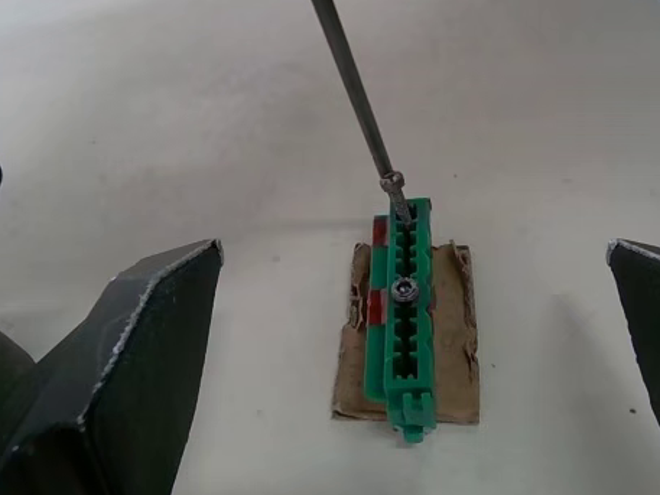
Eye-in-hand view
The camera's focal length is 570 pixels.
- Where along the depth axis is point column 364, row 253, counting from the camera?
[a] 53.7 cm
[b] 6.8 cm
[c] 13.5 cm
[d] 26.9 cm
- c
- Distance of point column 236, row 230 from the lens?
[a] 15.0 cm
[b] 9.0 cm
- a
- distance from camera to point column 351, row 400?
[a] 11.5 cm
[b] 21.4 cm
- a
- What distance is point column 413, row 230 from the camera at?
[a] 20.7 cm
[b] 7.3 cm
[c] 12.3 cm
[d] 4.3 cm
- c
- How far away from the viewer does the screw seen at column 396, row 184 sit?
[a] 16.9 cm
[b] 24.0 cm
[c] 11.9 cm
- c
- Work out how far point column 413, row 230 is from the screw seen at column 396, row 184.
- 1.1 cm.
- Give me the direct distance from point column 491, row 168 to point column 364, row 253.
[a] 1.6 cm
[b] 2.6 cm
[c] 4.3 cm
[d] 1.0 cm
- c
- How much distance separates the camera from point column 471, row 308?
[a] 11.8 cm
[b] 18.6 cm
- a
